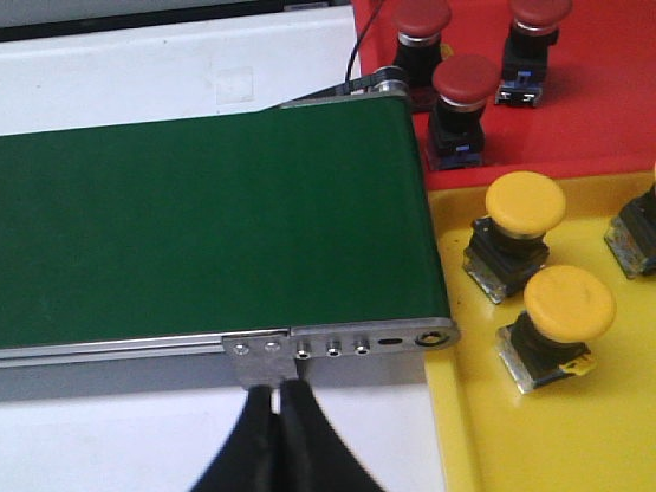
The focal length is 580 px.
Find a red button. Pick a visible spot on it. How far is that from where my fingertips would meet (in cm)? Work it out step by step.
Where the fingertips would meet: pixel (288, 429), depth ≈ 11.7 cm
Red button: pixel (417, 18), depth ≈ 37.3 cm
Ahead = object depth - fingertip depth = 37.3 - 11.7 = 25.6 cm
Right of the fingertips ≈ 8.8 cm
Down from the fingertips ≈ -19.2 cm
Distance = √(ahead² + right² + down²) = √(25.6² + 8.8² + (-19.2)²) = 33.2 cm
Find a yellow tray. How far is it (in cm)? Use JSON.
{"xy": [550, 467], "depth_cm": 30.0}
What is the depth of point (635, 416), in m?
0.31
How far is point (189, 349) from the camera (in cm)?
29.2
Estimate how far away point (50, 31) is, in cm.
54.0
